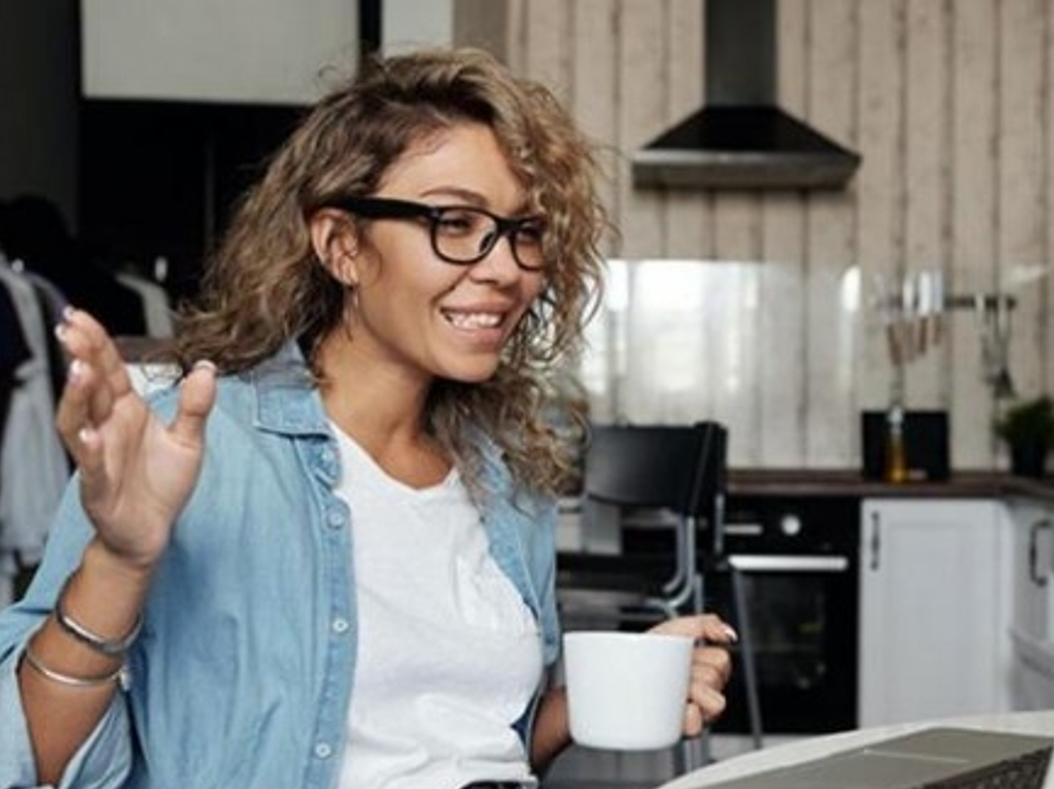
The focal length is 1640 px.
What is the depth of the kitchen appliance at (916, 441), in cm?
466.0
